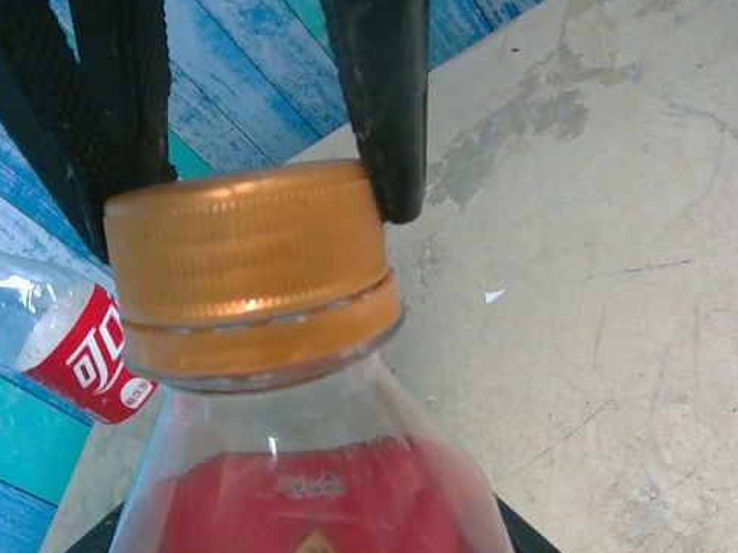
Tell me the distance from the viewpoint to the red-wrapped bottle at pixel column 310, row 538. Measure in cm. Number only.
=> 6.1
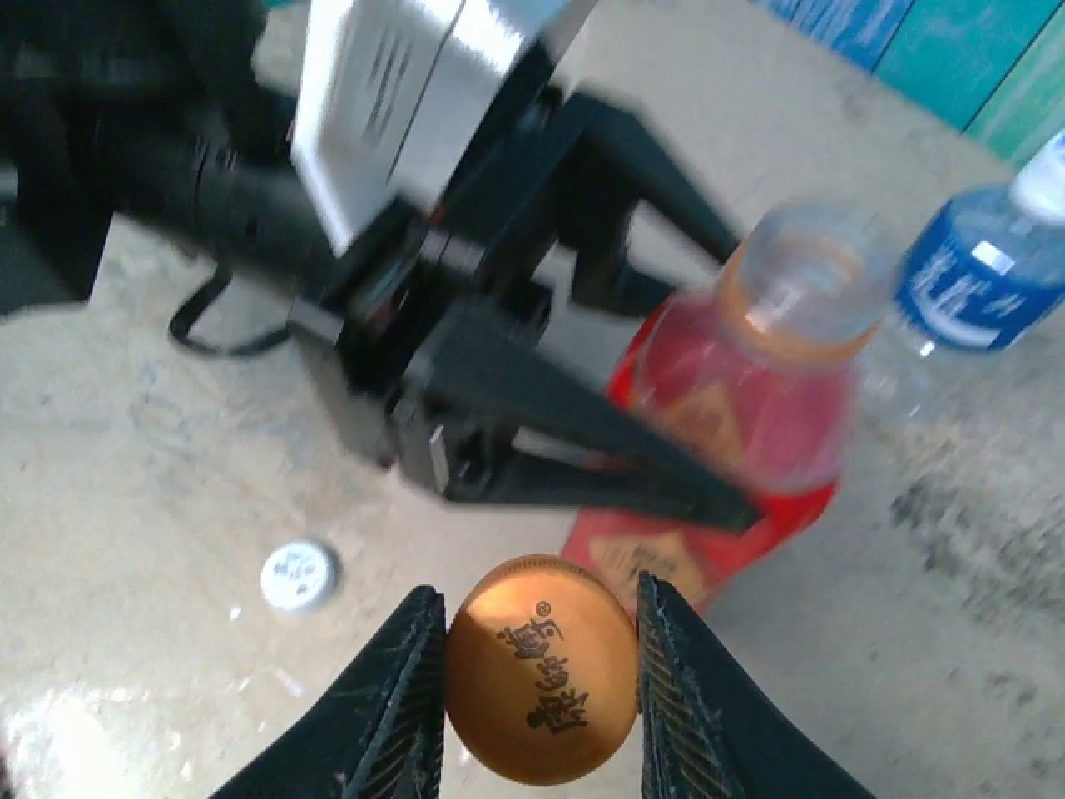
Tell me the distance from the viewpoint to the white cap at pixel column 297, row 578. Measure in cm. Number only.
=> 27.9
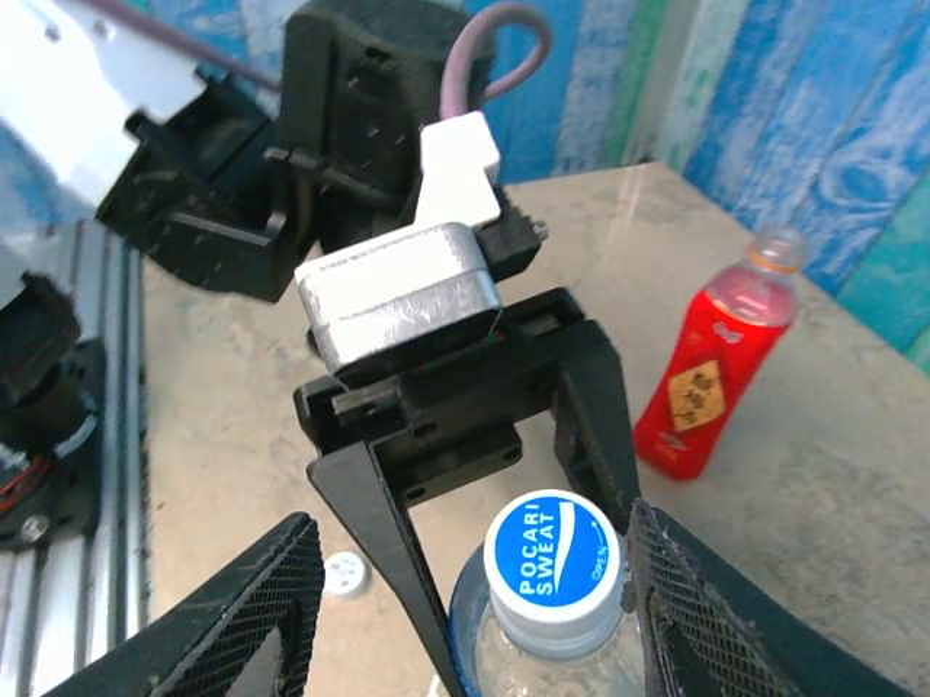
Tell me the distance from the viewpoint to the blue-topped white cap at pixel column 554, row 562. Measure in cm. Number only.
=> 11.9
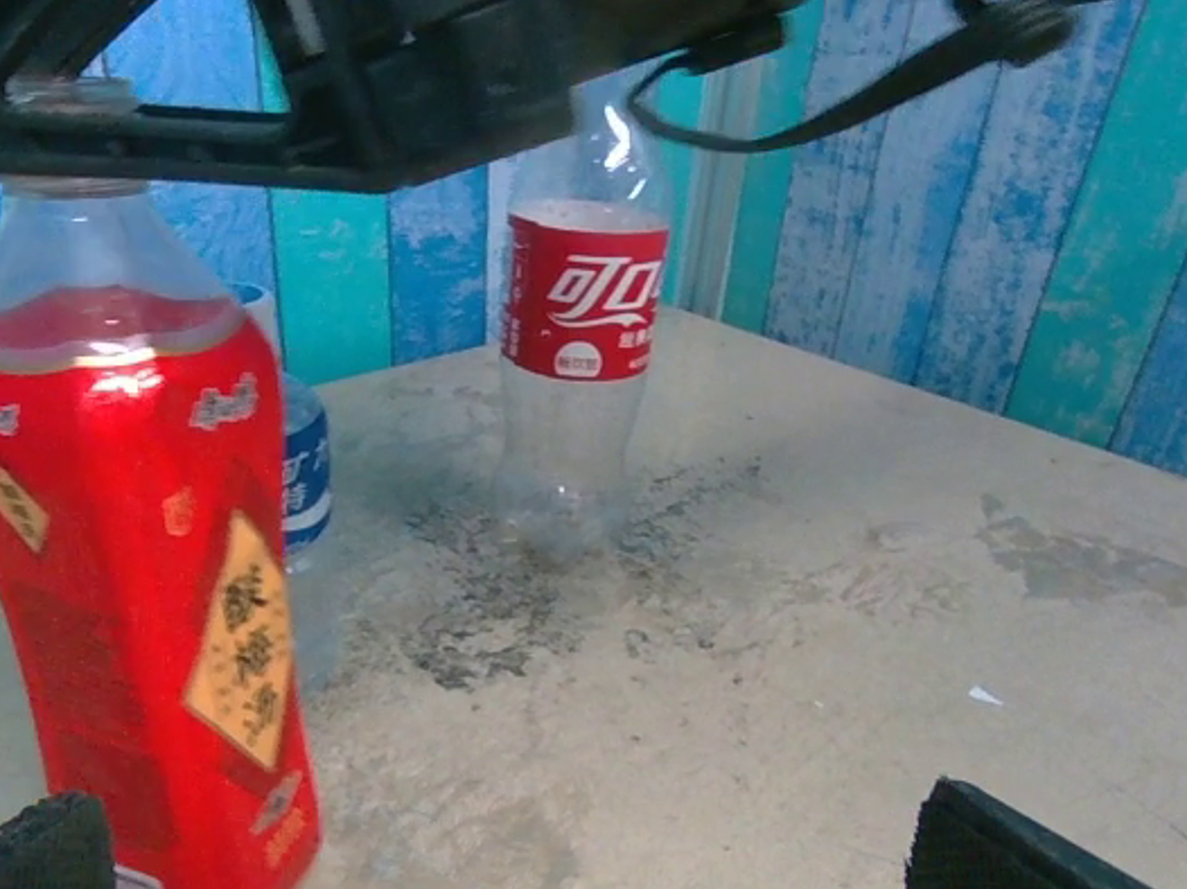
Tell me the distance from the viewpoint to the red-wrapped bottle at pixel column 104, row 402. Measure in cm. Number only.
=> 15.8
